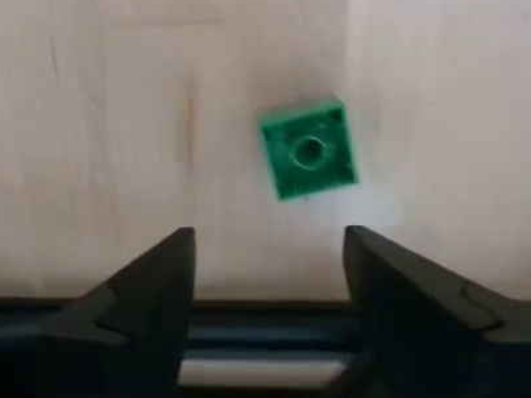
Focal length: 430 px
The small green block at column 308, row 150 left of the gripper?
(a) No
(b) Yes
a

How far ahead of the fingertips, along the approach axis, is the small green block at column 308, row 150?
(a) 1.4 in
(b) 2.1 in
b

